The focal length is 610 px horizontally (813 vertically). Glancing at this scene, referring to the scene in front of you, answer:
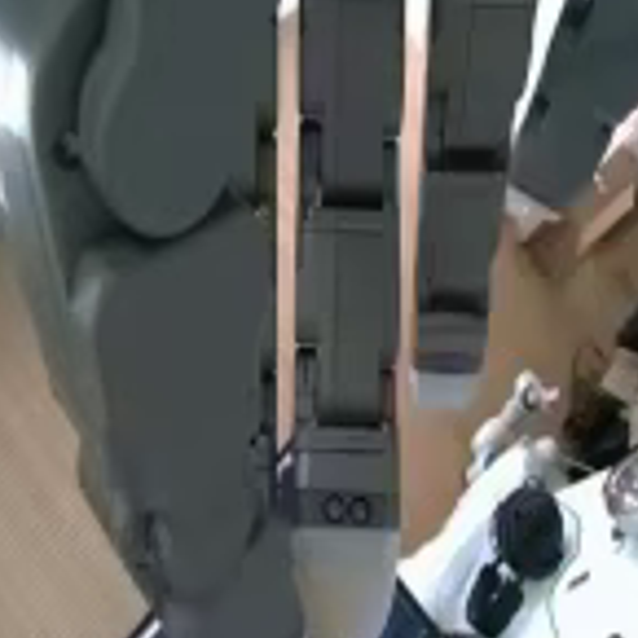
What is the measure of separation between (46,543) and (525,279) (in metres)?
2.725

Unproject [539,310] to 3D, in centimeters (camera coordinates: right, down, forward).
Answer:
(127.9, -3.7, 350.7)

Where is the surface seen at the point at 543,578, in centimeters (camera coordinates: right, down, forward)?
(36.4, 31.8, 96.6)

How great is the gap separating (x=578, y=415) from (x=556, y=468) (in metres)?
0.531

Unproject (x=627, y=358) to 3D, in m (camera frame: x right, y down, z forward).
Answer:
(1.404, 0.137, 2.734)

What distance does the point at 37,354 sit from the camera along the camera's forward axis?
2.627m

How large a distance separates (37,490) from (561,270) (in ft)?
9.473

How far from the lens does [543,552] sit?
0.955 m

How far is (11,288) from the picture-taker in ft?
8.750

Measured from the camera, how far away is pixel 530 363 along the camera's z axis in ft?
11.053

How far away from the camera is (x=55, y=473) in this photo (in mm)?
2503

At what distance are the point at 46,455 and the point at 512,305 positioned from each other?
249.6 centimetres

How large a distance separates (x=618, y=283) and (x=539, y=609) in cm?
274.4

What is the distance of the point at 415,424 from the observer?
112.35 inches

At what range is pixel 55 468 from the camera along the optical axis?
2.508m

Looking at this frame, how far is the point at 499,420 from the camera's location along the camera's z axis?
2793 millimetres

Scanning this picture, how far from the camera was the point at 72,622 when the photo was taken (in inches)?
92.22
